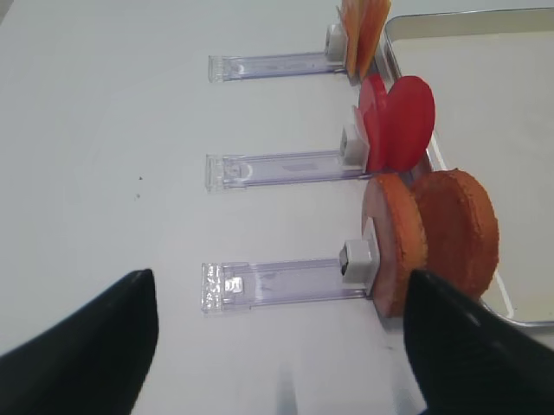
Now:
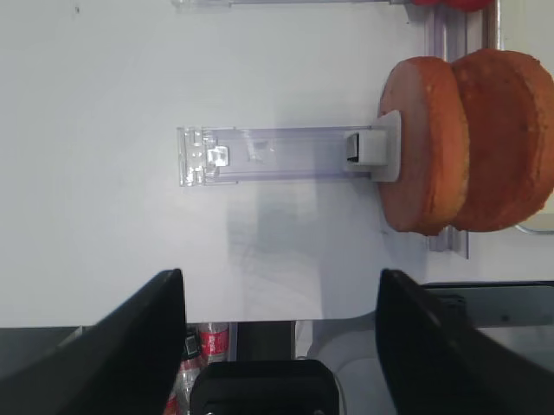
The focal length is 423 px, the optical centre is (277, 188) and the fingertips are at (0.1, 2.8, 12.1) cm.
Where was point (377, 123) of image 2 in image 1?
[362, 238]
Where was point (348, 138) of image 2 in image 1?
[340, 254]
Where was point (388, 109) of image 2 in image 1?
[365, 221]
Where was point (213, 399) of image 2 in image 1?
out of view
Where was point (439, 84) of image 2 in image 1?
[393, 189]
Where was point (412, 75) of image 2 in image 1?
[375, 188]
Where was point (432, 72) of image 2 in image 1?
[387, 181]
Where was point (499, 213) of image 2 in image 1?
[466, 273]
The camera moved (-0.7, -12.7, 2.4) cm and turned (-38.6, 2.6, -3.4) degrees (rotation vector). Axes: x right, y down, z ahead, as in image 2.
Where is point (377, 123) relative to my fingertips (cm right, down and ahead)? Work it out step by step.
In image 1: (362, 238)
Lens distortion: small
With the camera's turn undone = (362, 238) rotated by (38.6, -2.6, 3.4) degrees = (360, -68)
Shift in y = -68 - 123 = -191 px
Pixels from centre = -68 - 188 = -256 px
Depth = (focal length * move down - pixels from centre * move ahead) / shift = (423 * (-12.7) - (-256) * 2.4) / (-191) = (-5372.1 - (-614.4)) / (-191) = -4757.7 / (-191) = 24.9 cm
Right of the camera = (x - centre x) * depth / focal length = (377 - 277) * 24.9 / 423 = 5.9 cm
Down from the camera = (y - centre y) * depth / focal length = (123 - 188) * 24.9 / 423 = -3.8 cm
From the fingertips = (right, down, depth) - fingertips = (5.9, -3.8, 24.9) - (0.1, 2.8, 12.1) = (5.8, -6.6, 12.8) cm
Would closing now pinch that exact spot? no
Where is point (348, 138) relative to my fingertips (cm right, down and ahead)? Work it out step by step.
In image 1: (340, 254)
Lens distortion: small
With the camera's turn undone = (340, 254) rotated by (38.6, -2.6, 3.4) degrees = (332, -49)
Shift in y = -49 - 138 = -187 px
Pixels from centre = -49 - 188 = -237 px
Depth = (focal length * move down - pixels from centre * move ahead) / shift = (423 * (-12.7) - (-237) * 2.4) / (-187) = (-5372.1 - (-568.8)) / (-187) = -4803.3 / (-187) = 25.7 cm
Right of the camera = (x - centre x) * depth / focal length = (348 - 277) * 25.7 / 423 = 4.3 cm
Down from the camera = (y - centre y) * depth / focal length = (138 - 188) * 25.7 / 423 = -3.0 cm
From the fingertips = (right, down, depth) - fingertips = (4.3, -3.0, 25.7) - (0.1, 2.8, 12.1) = (4.2, -5.8, 13.6) cm
Would closing now pinch that exact spot? no
